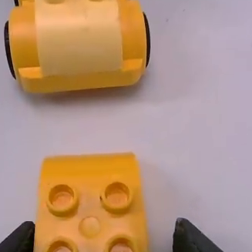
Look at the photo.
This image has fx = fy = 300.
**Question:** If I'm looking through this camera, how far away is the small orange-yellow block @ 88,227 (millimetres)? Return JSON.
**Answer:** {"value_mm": 83}

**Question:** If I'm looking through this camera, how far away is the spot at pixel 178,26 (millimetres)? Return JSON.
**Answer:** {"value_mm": 172}

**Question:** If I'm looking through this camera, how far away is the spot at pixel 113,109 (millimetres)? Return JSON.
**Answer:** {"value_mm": 135}

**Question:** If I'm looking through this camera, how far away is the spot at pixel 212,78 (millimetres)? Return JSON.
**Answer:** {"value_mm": 150}

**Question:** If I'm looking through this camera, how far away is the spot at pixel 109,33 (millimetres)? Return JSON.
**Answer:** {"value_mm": 115}

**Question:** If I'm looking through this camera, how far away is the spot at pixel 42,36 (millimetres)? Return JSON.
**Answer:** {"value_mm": 111}

